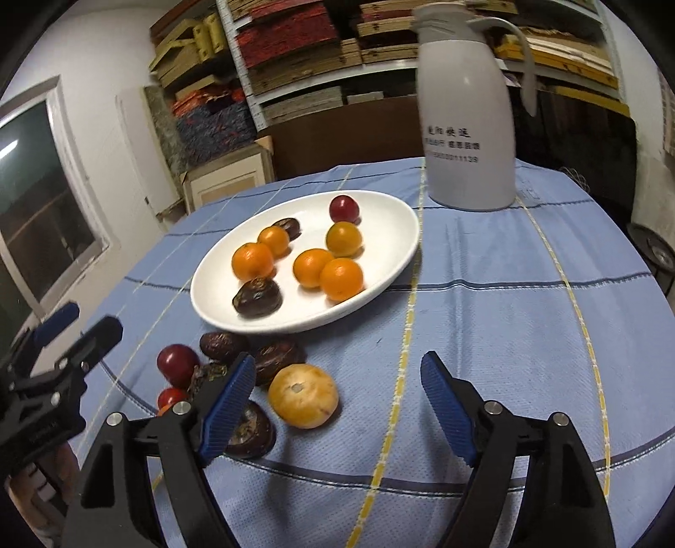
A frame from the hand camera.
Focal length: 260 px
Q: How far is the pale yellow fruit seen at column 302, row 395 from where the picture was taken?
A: approximately 13.8 centimetres
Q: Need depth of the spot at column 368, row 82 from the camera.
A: approximately 88.2 centimetres
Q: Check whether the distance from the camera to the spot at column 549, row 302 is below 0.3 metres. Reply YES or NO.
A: YES
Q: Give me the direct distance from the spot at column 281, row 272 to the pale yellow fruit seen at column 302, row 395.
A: approximately 16.6 centimetres
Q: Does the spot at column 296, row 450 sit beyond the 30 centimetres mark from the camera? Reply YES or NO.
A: NO
